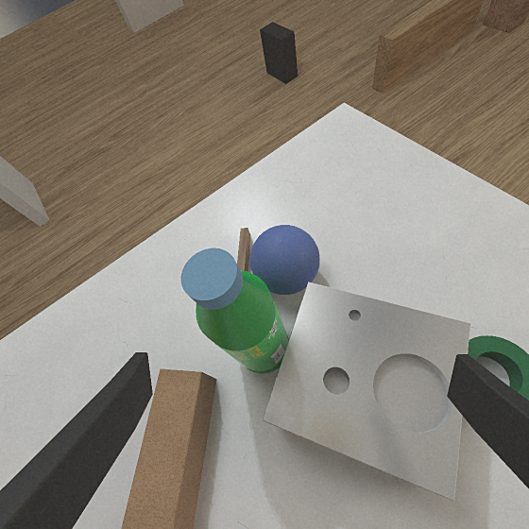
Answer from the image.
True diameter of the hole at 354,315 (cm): 0.9
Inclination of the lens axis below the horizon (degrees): 60
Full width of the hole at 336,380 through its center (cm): 1.8
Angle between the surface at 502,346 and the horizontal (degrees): 0
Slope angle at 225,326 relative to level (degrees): 68
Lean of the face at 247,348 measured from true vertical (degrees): 0
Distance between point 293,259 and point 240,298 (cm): 10.2
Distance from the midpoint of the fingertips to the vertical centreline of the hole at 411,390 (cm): 6.5
